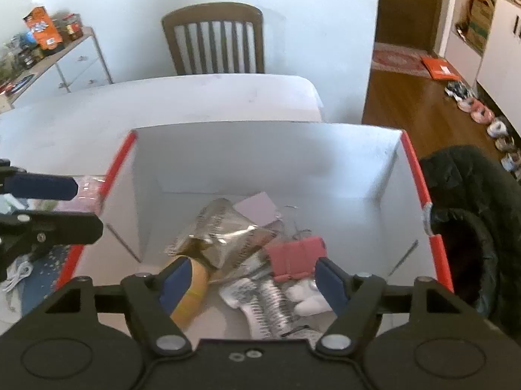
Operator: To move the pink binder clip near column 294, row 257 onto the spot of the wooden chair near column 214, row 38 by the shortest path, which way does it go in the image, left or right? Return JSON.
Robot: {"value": "left"}
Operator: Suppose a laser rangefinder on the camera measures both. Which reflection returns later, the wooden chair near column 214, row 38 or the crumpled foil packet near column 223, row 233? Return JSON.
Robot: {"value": "the wooden chair"}
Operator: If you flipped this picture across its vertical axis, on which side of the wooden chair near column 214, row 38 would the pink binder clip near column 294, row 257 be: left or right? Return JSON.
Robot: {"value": "left"}
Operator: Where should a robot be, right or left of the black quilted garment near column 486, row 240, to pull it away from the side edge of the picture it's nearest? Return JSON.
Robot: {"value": "left"}
